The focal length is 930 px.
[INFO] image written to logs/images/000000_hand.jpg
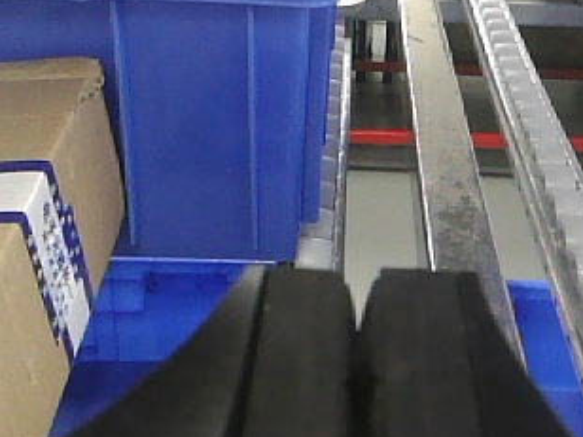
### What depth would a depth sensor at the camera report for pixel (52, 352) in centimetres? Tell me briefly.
Estimated at 40.9 cm.

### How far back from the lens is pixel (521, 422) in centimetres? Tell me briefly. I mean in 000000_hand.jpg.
That's 8.9 cm.

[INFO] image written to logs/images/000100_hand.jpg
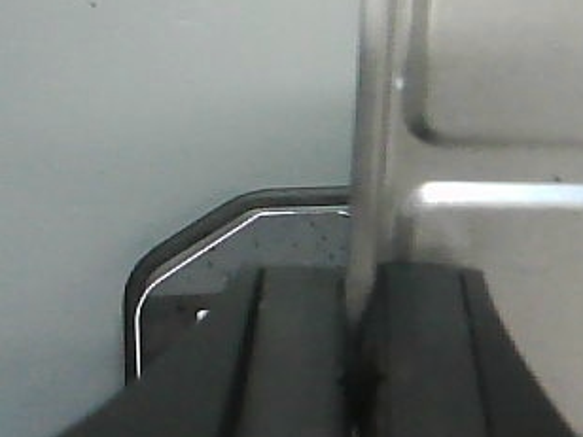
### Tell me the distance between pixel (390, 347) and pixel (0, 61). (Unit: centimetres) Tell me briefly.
Around 88.6 cm.

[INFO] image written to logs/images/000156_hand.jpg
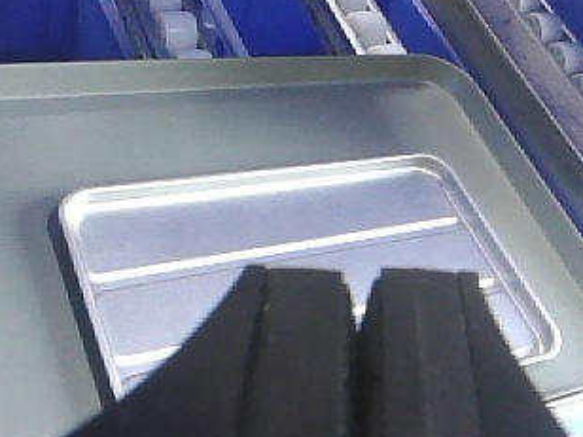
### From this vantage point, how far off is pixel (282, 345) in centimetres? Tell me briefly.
Estimated at 9.7 cm.

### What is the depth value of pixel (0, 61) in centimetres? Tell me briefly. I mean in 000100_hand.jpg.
It's 91.6 cm away.

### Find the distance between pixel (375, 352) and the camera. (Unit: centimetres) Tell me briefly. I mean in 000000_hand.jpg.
I'd estimate 9.9 cm.

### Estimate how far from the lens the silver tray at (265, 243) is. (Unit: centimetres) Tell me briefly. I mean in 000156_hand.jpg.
46.8 cm, roughly.

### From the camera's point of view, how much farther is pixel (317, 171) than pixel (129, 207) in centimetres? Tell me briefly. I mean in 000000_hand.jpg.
My estimate is 8.1 cm.

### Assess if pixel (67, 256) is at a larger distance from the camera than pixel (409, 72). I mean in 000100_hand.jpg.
yes

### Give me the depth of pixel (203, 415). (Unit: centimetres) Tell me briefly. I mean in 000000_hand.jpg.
8.7 cm, roughly.

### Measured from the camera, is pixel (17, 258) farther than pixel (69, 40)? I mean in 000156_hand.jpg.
no

